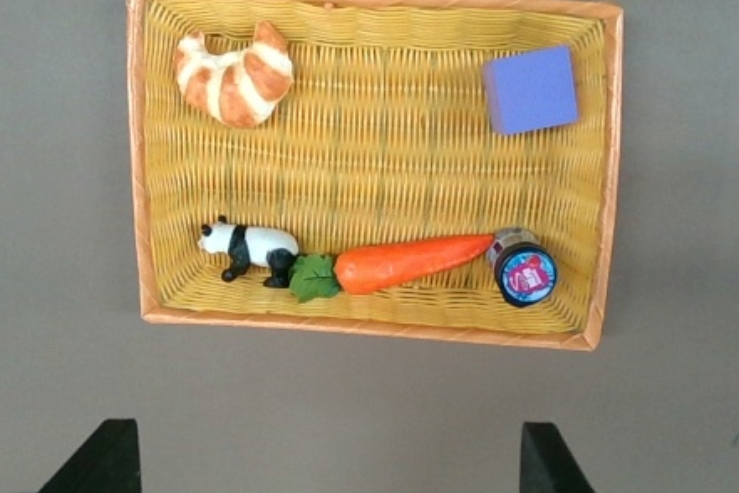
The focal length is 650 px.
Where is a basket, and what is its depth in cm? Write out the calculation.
Position in the image: (382, 150)
Edges: (132, 153), (616, 175)
Size in the image = √((616 − 132)² + (175 − 153)²) = 484 px
True size ≈ 39.8 cm
Depth = focal length × true size ÷ size in the image = 650 × 39.8 ÷ 484 = 53.5 cm
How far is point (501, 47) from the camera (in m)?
0.560
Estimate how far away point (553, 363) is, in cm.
61.6
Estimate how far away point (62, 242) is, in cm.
61.6
